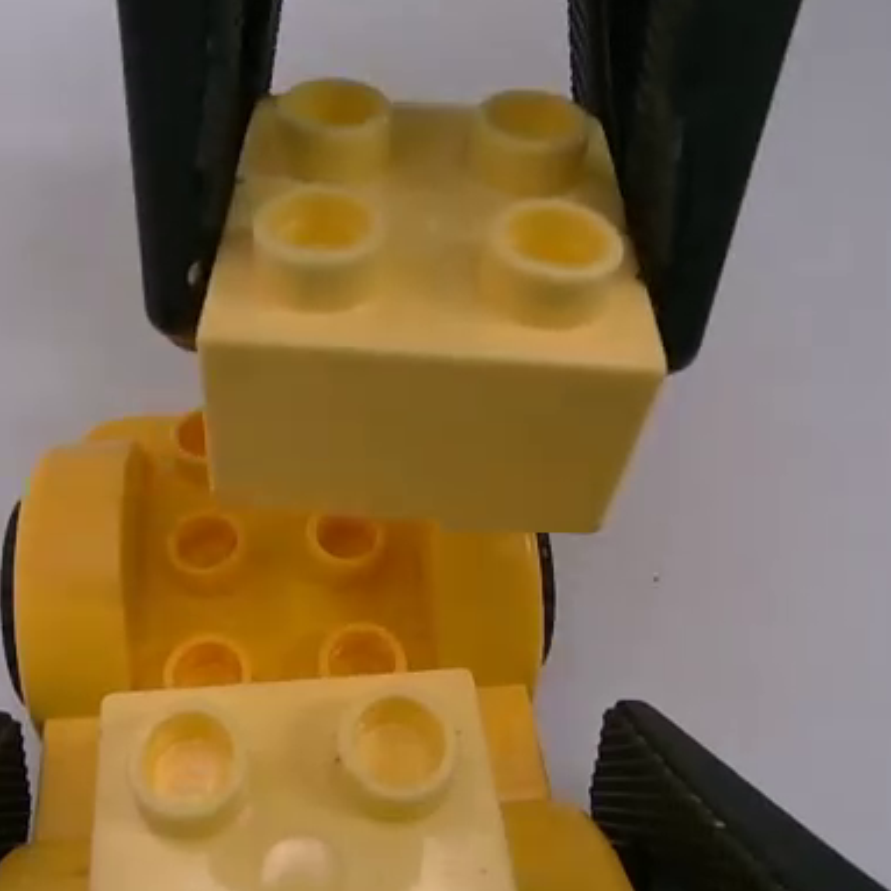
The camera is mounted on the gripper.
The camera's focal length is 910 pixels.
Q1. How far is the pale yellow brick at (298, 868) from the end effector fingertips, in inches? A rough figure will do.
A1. 1

